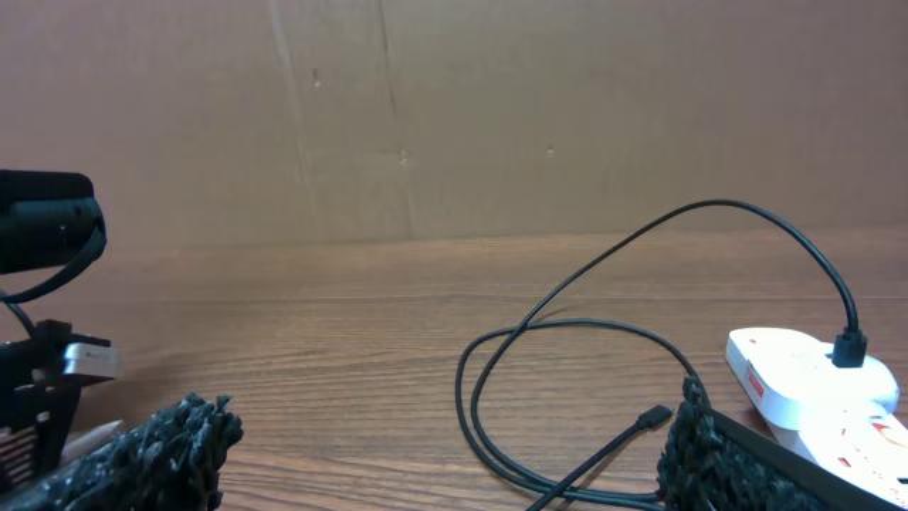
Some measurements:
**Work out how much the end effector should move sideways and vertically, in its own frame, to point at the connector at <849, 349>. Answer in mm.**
right: 228, down: 88

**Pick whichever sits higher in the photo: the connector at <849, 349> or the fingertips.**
the connector at <849, 349>

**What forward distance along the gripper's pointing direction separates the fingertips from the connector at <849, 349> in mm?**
145

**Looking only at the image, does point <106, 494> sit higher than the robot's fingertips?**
no

